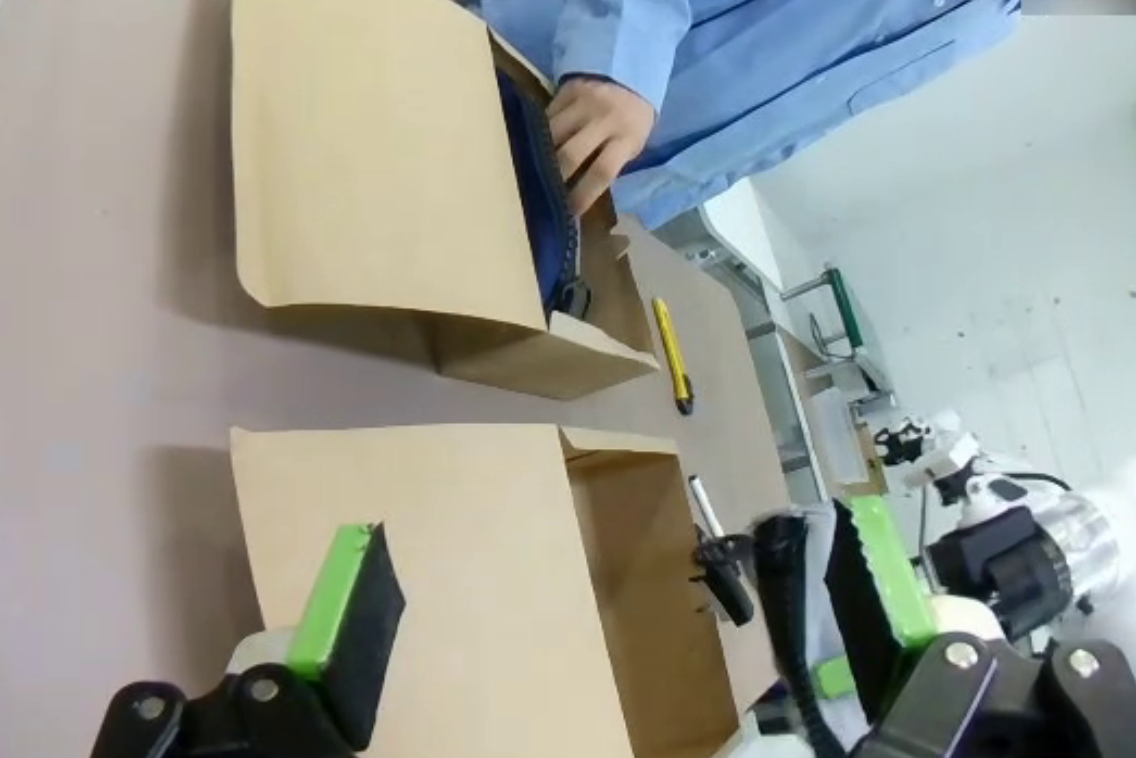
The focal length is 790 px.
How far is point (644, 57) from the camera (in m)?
0.585
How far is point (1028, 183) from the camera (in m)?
3.266
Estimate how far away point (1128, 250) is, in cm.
299.8
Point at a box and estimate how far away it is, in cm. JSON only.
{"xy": [376, 200], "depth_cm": 39.4}
